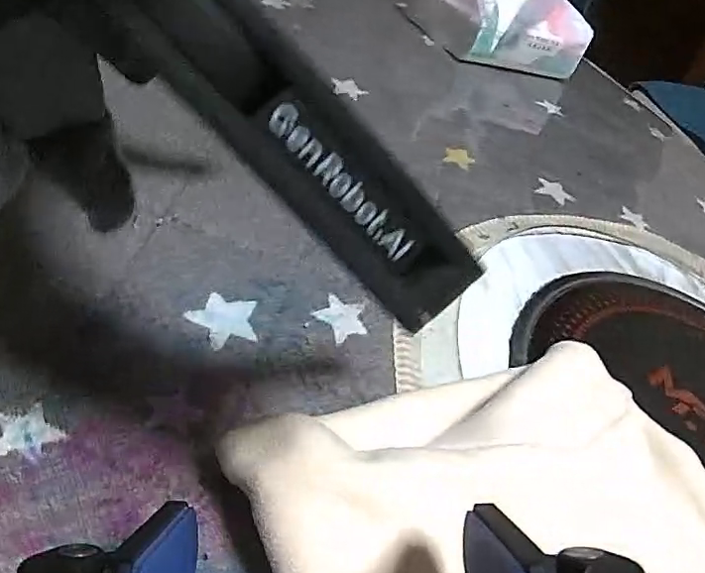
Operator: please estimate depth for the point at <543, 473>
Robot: 8.0 inches
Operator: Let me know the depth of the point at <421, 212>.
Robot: 5.1 inches
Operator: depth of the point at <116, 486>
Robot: 7.1 inches
